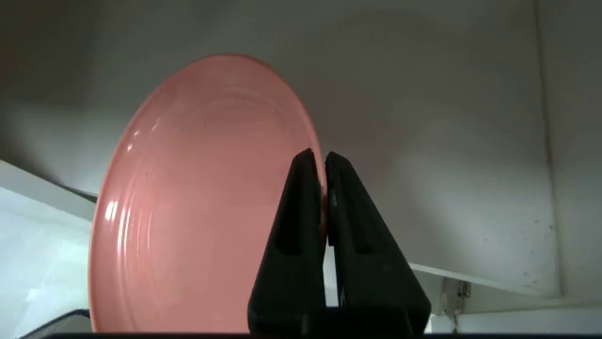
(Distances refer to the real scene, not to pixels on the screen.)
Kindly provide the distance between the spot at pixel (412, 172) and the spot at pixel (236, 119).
Around 12 cm.
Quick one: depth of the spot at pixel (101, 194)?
Around 19 cm.
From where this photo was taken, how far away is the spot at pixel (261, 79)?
Around 14 cm.
